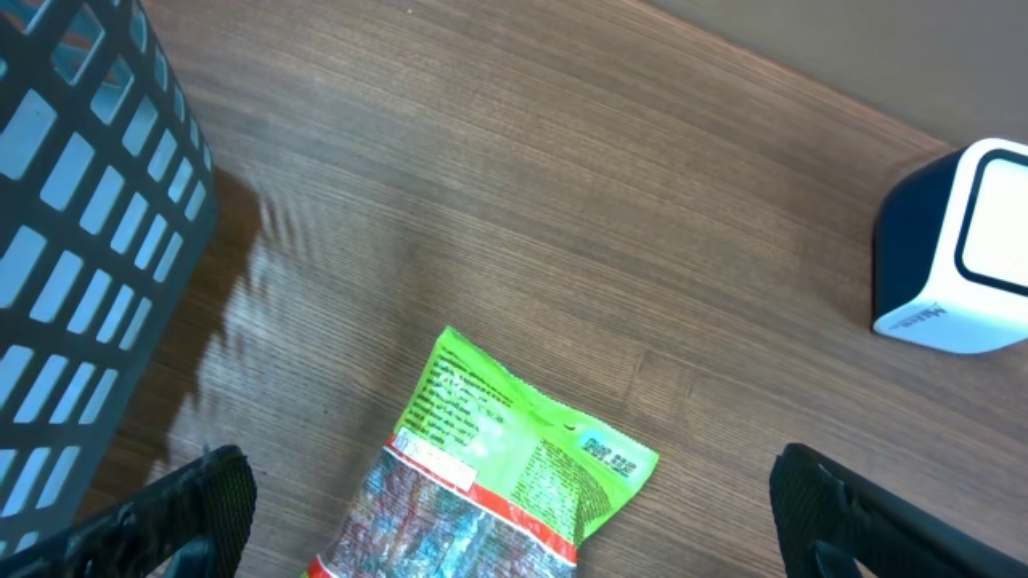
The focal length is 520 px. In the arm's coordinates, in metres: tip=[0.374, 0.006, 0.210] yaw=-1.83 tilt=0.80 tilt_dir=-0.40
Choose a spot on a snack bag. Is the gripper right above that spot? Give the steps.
Snack bag: at (505, 472)
Spot straight below the gripper: (459, 471)
Error right in the picture ~ 0.024 m
Error up in the picture ~ -0.001 m
Picture right, in the arm's axes = (cos(yaw), sin(yaw)) = (cos(-1.83), sin(-1.83)) = (-0.256, -0.967)
Picture up, in the arm's axes = (-sin(yaw), cos(yaw)) = (0.967, -0.256)
Move = error right * picture right + error up * picture up = 0.024 * (-0.256, -0.967) + (-0.001) * (0.967, -0.256) = (-0.007, -0.023) m
Target = tip + move = (0.374, 0.006) + (-0.007, -0.023) = (0.367, -0.017) m
Length of the move = sqrt((-0.007)**2 + (-0.023)**2) = 0.024 m
Lined up (within 0.02 m)? 0.024 >= 0.02, so no
